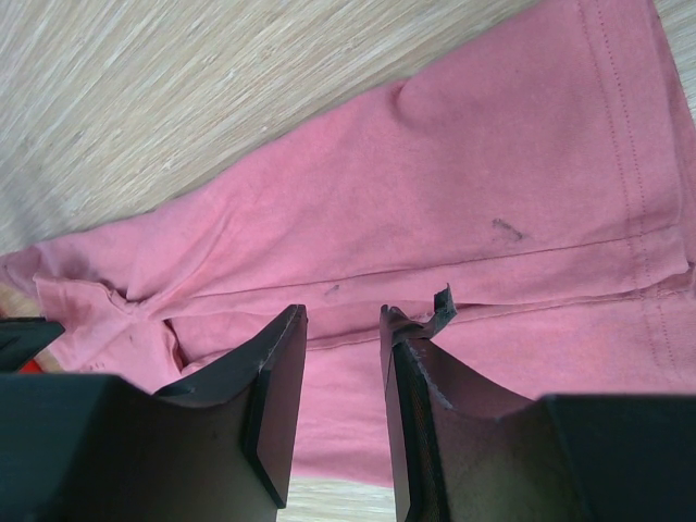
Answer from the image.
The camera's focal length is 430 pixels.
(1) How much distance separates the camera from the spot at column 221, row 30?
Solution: approximately 26.8 centimetres
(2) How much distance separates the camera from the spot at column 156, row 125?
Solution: approximately 32.3 centimetres
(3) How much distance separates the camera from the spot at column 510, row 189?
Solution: approximately 21.4 centimetres
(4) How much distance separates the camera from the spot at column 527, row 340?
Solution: approximately 23.4 centimetres
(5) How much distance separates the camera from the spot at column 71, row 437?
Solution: approximately 3.2 centimetres
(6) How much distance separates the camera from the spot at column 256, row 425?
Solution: approximately 7.2 centimetres
